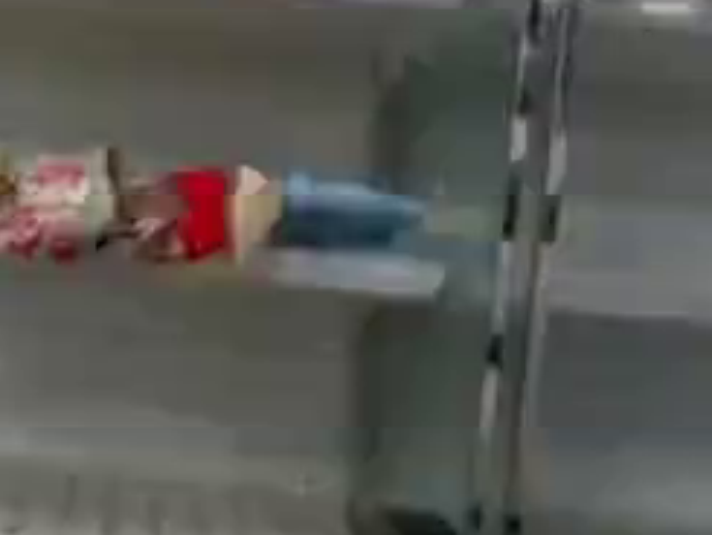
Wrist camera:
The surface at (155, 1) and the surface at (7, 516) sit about 0.673 m from each other.
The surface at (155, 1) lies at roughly 1.213 m from the camera.
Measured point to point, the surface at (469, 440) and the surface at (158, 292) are 0.567 m apart.
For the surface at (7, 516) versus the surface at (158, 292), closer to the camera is the surface at (7, 516).
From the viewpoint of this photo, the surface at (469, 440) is 1.070 m away.
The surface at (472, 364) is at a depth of 1.084 m.
